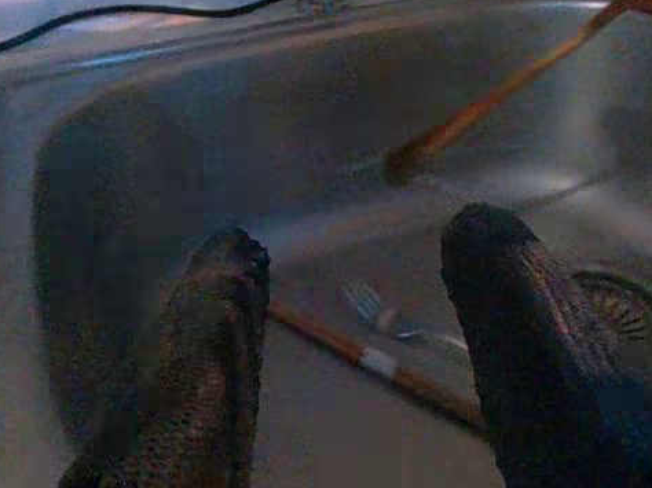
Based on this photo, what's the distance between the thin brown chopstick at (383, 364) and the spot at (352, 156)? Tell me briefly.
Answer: 178mm or so.
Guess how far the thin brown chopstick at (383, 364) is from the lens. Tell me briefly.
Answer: The depth is 376mm.
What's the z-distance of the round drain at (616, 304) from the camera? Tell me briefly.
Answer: It's 441mm away.
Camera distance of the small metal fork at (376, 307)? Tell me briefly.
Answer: Approximately 424mm.
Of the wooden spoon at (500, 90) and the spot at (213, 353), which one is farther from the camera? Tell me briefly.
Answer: The wooden spoon at (500, 90), by depth.
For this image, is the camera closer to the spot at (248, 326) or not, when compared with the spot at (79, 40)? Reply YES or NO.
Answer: YES
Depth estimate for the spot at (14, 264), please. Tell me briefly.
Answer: About 203mm.
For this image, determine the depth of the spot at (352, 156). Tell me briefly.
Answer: 464mm.
